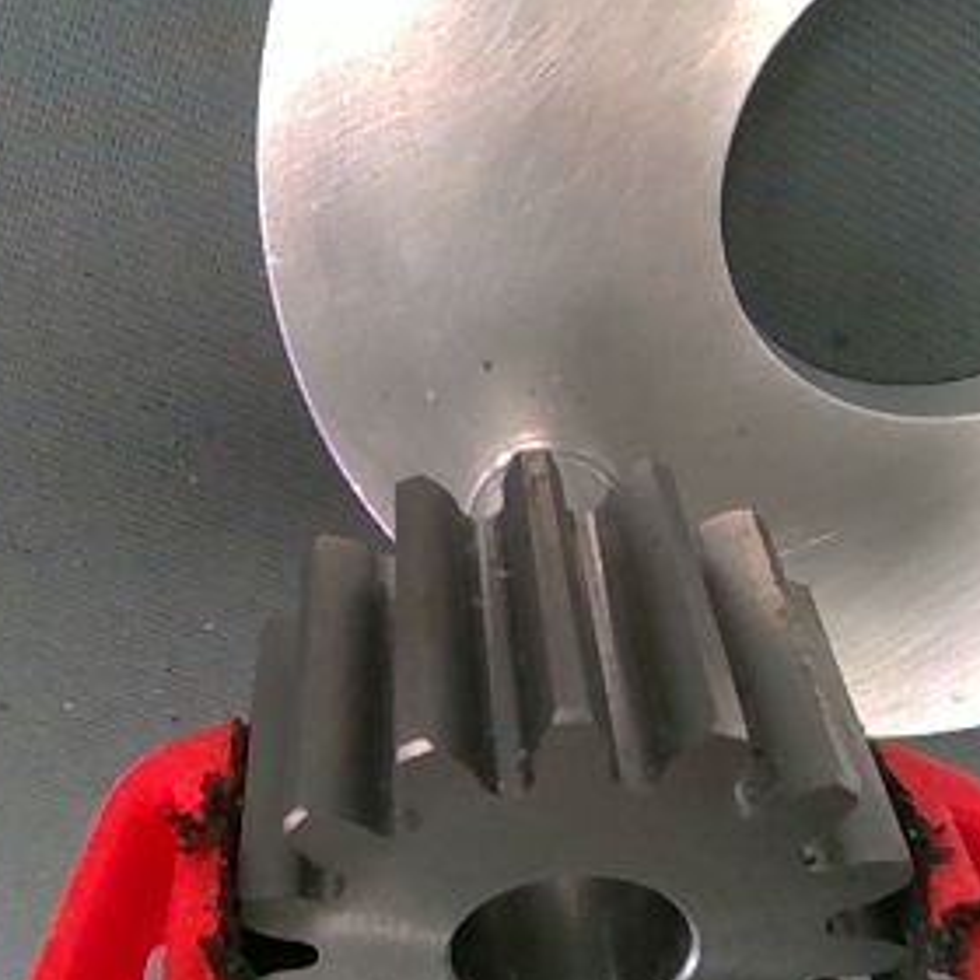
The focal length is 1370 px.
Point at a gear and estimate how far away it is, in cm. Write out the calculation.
Pixel: (572, 834)
Opposite edges: (241, 915), (842, 683)
Size in pixels = sqrt((842 - 241)**2 + (915 - 683)**2) = 644 px
Actual size ~ 3.9 cm
Distance from the camera = focal length * actual size / size in pixels = 1370 * 3.9 / 644 = 8.3 cm
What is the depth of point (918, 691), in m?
0.161
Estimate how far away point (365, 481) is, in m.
0.143
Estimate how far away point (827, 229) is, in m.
0.138
